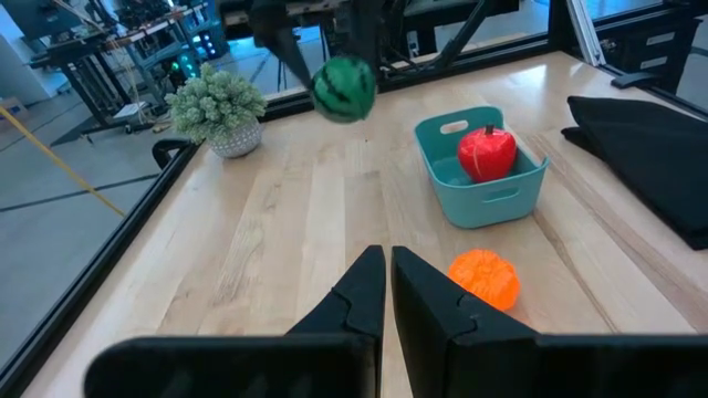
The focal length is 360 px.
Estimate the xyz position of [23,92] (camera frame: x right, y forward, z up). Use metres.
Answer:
(-4.702, 5.008, 1.552)

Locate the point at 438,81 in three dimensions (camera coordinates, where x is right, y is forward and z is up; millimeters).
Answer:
(158, 691, 234)

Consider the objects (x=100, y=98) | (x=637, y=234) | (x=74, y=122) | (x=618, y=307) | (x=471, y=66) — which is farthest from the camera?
(x=74, y=122)

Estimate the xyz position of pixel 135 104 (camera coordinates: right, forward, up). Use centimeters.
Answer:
(-263.4, 422.5, 116.4)

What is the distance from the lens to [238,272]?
0.385 metres

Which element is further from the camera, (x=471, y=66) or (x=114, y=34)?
(x=114, y=34)

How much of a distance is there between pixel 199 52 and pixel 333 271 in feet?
18.203

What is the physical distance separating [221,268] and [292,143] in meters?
0.285

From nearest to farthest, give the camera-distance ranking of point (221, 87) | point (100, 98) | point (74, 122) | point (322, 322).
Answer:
1. point (322, 322)
2. point (221, 87)
3. point (100, 98)
4. point (74, 122)

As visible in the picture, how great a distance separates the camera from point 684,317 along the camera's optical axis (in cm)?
23.8

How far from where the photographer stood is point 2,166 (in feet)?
13.753

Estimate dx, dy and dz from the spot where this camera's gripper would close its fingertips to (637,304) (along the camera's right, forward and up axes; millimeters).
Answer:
(190, 142, -54)

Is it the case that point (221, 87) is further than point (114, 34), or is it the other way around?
point (114, 34)

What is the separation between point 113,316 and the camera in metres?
0.373

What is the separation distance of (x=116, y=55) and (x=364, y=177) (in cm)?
483.4

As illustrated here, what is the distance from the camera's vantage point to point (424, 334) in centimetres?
7.3

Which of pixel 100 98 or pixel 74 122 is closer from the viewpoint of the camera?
pixel 100 98

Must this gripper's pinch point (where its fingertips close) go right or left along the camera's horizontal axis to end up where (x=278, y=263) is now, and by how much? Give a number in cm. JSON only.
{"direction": "left", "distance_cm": 9.4}

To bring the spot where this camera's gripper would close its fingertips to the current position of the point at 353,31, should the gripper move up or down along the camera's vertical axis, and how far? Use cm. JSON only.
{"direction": "up", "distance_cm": 18.1}

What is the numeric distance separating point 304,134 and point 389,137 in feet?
0.553

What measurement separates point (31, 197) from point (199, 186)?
3.725m

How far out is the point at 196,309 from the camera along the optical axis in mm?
355

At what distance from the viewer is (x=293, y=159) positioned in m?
0.571

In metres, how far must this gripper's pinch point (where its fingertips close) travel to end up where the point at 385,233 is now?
0.269

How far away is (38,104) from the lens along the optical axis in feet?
17.503

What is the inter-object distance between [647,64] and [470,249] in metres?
0.657

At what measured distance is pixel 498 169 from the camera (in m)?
0.370
